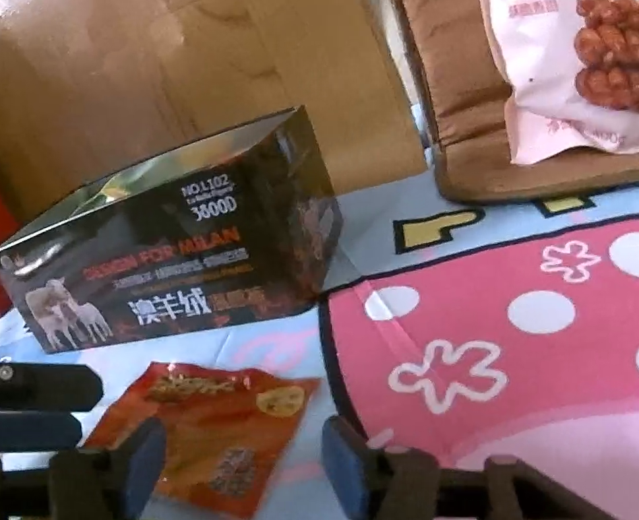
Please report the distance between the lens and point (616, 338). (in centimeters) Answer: About 16 cm from the camera.
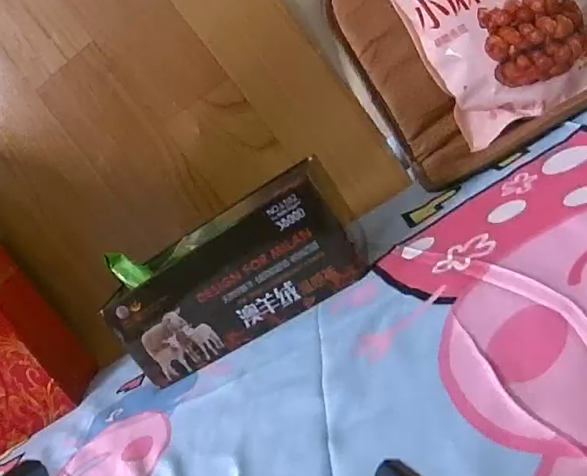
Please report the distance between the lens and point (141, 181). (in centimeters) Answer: About 61 cm from the camera.
